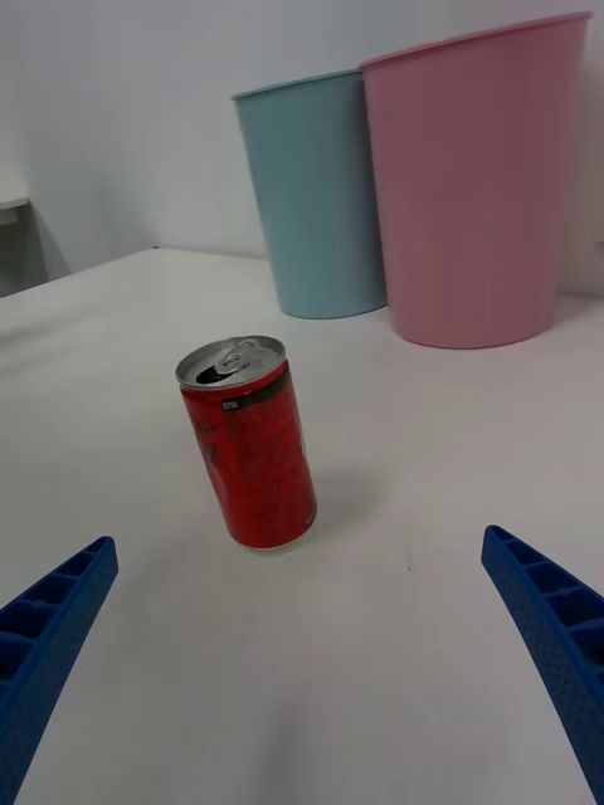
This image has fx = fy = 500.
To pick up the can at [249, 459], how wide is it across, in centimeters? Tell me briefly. The real width of the can at [249, 459] is roughly 4.9 cm.
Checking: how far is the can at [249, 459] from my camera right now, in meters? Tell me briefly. From the viewpoint of this photo, the can at [249, 459] is 0.231 m away.
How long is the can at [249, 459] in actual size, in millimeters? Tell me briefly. From one end to the other, the can at [249, 459] is roughly 110 mm.
